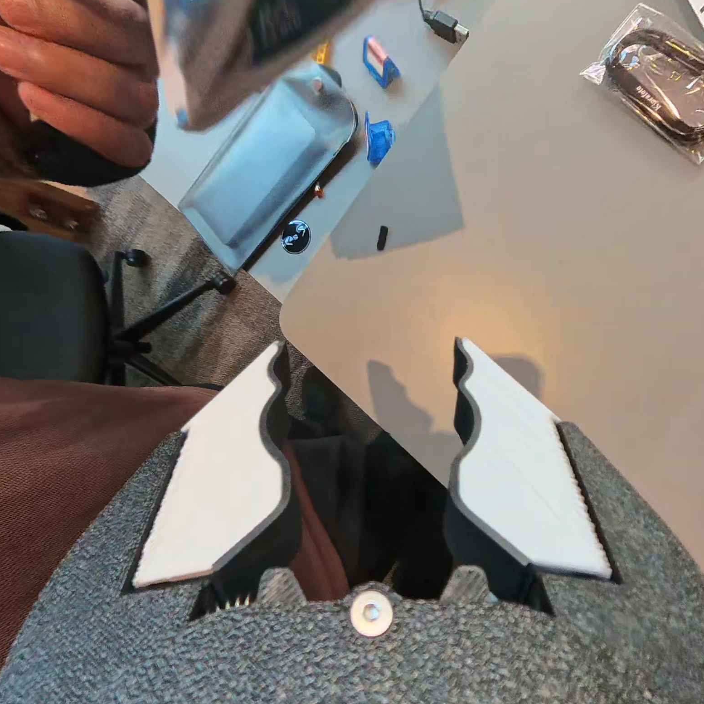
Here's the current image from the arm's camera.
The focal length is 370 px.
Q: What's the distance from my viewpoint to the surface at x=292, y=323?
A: ~11.9 inches
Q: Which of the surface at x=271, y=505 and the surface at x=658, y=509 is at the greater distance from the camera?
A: the surface at x=658, y=509
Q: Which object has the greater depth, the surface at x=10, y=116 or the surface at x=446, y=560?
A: the surface at x=446, y=560
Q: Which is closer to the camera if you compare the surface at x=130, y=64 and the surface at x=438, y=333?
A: the surface at x=130, y=64
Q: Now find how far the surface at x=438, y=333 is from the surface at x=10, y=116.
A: ~10.0 inches
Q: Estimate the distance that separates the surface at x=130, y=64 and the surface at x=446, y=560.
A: ~24.3 inches
